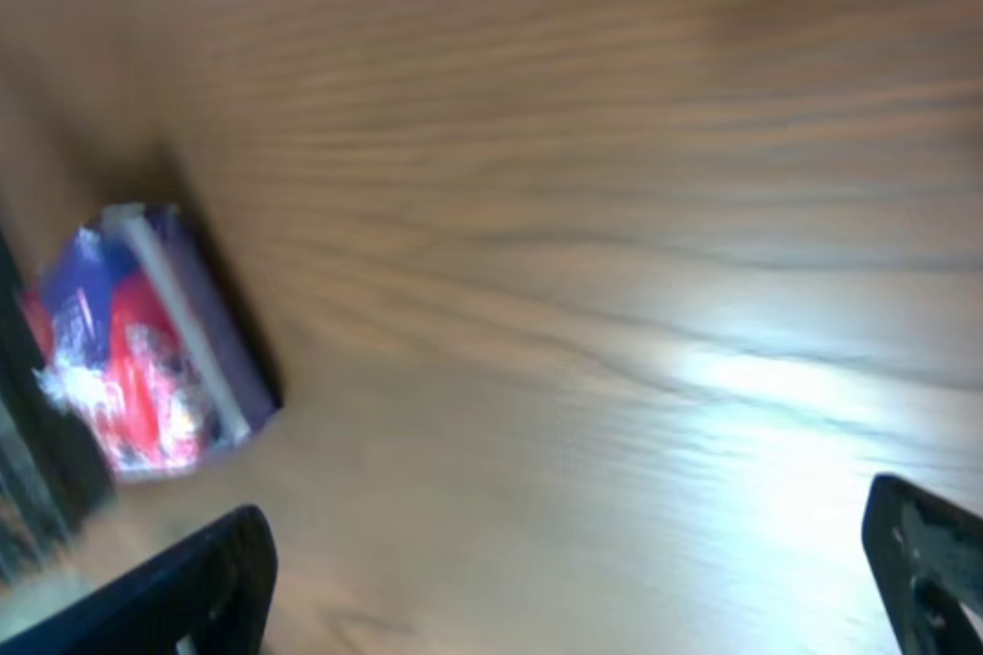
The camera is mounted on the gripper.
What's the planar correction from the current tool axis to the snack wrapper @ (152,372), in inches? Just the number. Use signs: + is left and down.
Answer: (7.2, 2.4)
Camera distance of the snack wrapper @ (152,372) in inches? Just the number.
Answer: 10.6
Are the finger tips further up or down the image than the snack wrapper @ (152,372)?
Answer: down
